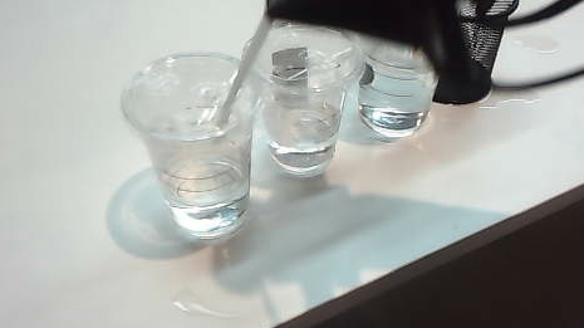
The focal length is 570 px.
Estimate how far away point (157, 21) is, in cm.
68.0
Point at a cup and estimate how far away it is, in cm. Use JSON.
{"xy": [171, 101], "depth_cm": 38.5}
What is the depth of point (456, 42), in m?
0.253
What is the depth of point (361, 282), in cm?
42.2
